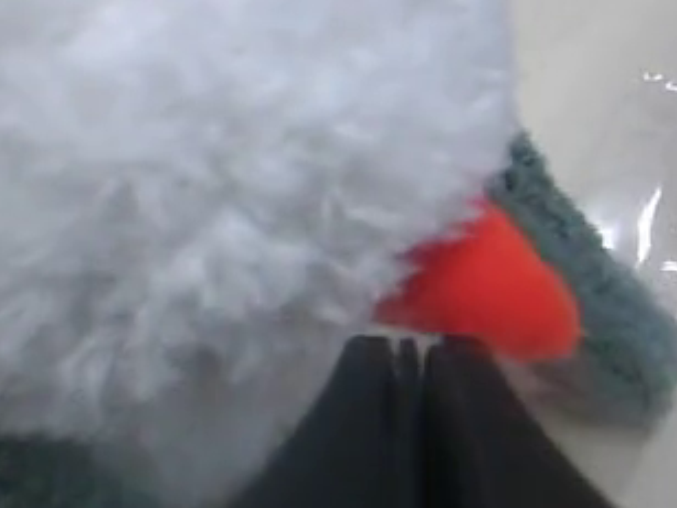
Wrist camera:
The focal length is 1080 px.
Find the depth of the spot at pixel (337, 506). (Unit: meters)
0.081m.

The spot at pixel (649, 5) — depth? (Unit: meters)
0.355m.

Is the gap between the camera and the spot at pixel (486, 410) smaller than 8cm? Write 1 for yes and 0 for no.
0

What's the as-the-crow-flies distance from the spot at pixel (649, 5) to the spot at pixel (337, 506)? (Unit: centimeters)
31.1cm.

